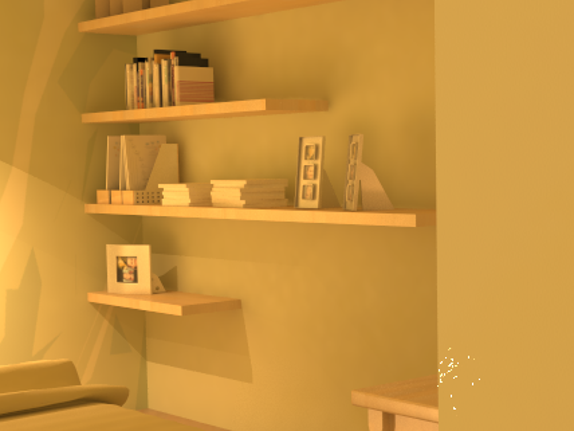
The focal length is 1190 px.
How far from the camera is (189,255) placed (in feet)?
17.3

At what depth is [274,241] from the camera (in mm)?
4804

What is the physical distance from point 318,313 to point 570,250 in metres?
3.43

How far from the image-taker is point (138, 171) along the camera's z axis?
204 inches

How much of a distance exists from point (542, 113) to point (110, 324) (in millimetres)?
4415

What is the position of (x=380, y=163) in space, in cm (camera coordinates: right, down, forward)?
(34, -19, 430)

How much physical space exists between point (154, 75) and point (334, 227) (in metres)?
1.06

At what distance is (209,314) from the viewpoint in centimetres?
518

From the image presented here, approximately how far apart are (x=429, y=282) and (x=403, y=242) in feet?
0.61

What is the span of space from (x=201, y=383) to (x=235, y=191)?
1114mm

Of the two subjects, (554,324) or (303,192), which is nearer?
(554,324)

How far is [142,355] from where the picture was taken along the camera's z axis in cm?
558

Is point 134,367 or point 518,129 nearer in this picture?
point 518,129

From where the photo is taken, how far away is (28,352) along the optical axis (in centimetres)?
521

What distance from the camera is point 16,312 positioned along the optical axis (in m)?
5.17

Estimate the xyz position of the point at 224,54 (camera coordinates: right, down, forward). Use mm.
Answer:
(-259, -670, 5004)

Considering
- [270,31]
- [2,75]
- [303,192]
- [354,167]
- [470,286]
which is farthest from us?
[2,75]

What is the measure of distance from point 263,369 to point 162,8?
1.52m

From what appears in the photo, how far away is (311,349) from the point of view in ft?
15.3

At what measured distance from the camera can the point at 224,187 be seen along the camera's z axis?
4.66 metres

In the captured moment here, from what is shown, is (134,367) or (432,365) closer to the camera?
(432,365)

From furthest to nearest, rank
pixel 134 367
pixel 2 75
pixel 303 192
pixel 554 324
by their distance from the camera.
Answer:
pixel 134 367 → pixel 2 75 → pixel 303 192 → pixel 554 324

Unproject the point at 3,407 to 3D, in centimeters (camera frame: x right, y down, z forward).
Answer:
(-82, 56, 344)
